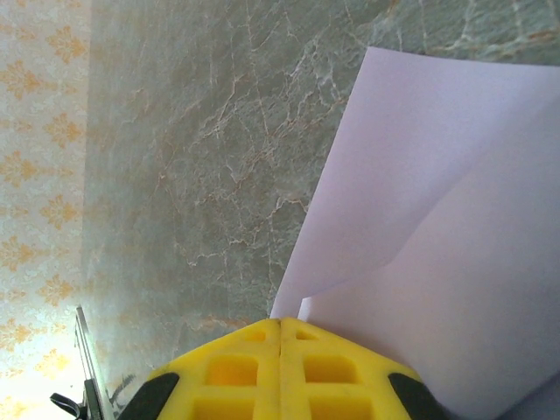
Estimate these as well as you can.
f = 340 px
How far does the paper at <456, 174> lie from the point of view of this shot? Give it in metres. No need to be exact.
0.07 m
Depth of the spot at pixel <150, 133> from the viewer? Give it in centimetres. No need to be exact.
25 cm
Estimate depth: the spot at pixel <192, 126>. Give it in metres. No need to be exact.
0.18 m
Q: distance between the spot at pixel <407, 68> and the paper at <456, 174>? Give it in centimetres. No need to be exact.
3 cm
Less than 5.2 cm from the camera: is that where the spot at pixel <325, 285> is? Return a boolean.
false
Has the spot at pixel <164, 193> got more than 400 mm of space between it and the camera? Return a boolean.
false
